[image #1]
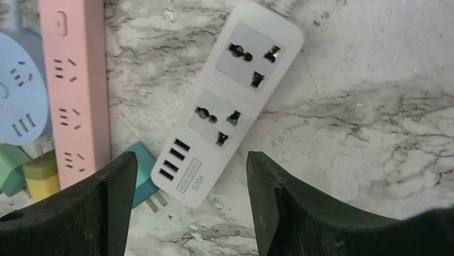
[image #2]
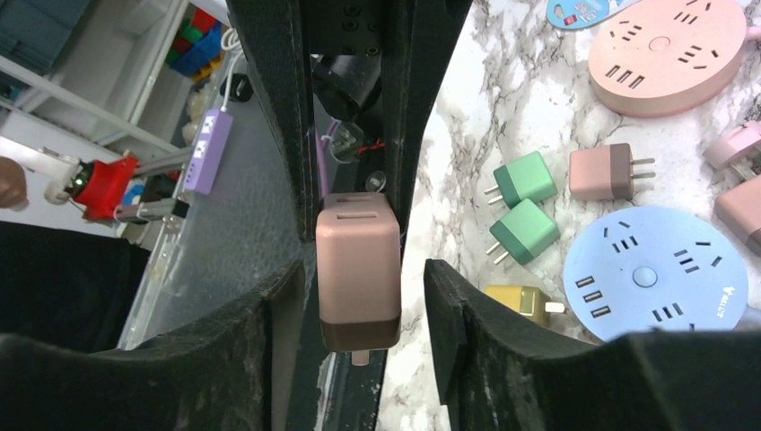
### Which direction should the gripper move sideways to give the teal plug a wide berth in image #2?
left

